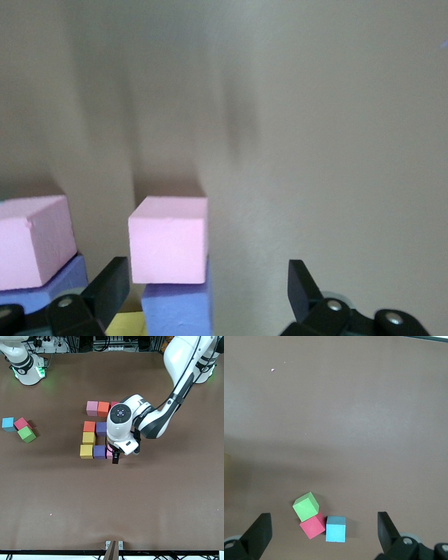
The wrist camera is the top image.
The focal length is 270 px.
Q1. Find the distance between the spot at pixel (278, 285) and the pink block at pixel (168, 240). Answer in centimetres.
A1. ~15.6 cm

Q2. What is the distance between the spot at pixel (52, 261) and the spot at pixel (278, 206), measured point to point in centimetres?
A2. ~22.0 cm

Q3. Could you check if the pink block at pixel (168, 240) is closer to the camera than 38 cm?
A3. Yes

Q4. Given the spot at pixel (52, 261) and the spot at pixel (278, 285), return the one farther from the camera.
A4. The spot at pixel (278, 285)

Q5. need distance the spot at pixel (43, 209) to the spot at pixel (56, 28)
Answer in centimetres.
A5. ~16.2 cm

